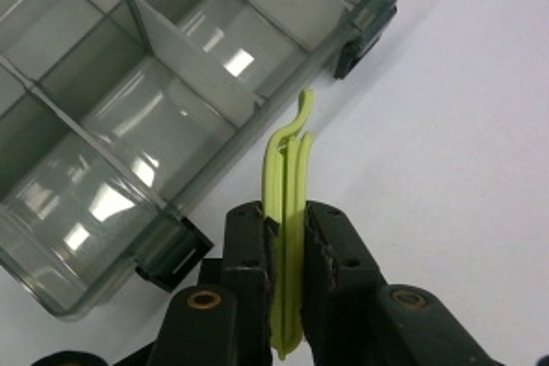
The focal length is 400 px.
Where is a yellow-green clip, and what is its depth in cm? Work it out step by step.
Position in the image: (286, 156)
Opposite edges: (277, 349), (289, 123)
Size in pixels = √((289 - 277)² + (349 - 123)²) = 226 px
Physical size ≈ 5.1 cm
Distance from the camera = focal length · physical size / size in pixels = 400 · 5.1 / 226 = 9.0 cm
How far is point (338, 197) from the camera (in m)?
0.176
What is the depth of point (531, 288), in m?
0.175
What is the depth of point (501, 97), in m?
0.184
